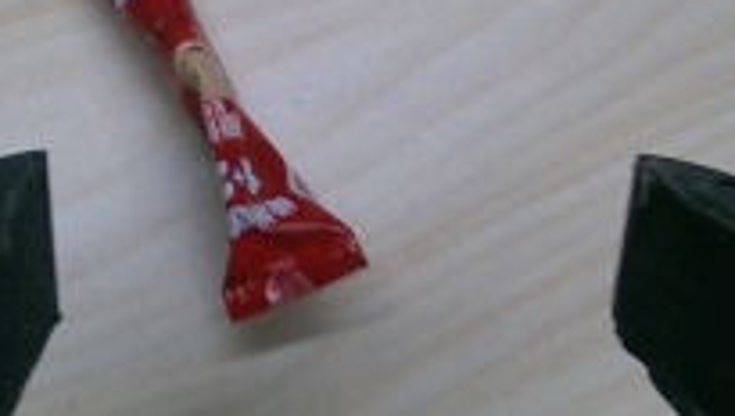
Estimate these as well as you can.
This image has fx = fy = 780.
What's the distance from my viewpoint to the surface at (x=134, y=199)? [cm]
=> 15.7 cm
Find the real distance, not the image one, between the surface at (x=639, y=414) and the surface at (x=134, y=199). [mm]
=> 110 mm
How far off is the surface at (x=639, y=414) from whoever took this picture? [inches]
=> 6.4 in
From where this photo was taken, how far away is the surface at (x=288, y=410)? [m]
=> 0.149 m
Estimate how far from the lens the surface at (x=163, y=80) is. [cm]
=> 16.8 cm
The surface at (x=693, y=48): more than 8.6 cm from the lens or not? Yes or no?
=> Yes
